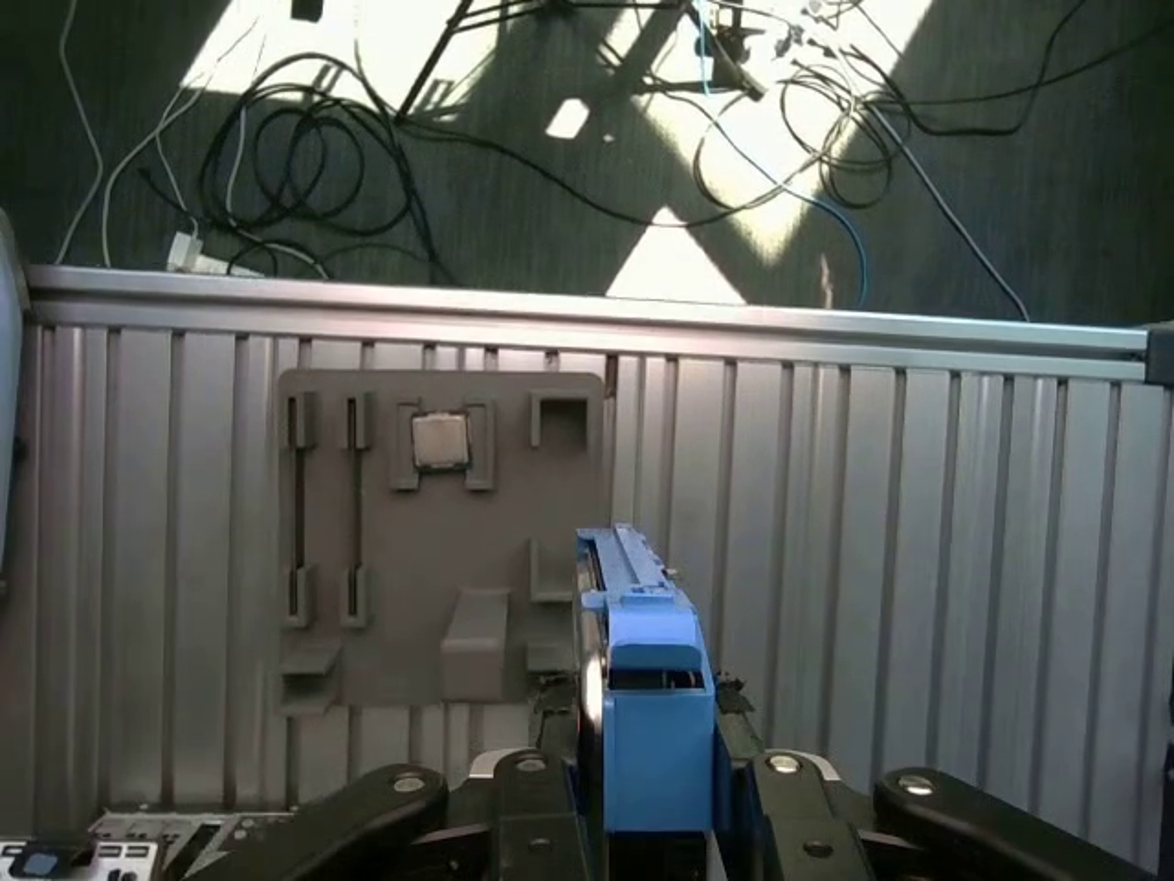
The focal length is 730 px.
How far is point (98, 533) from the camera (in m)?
0.458
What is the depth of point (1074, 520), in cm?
50.7
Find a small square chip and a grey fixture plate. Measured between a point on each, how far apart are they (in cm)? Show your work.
Small square chip: at (437, 443), depth ≈ 45.3 cm
Grey fixture plate: at (369, 533), depth ≈ 46.3 cm
Offset across the image ≈ 7.3 cm
Depth offset = 46.3 − 45.3 = 1.0 cm
Straight-line distance = √(offset across the image² + depth offset²) = √(7.3² + 1.0²) = 7.4 cm
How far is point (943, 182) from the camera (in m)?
1.329
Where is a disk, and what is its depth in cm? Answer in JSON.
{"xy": [652, 705], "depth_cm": 13.3}
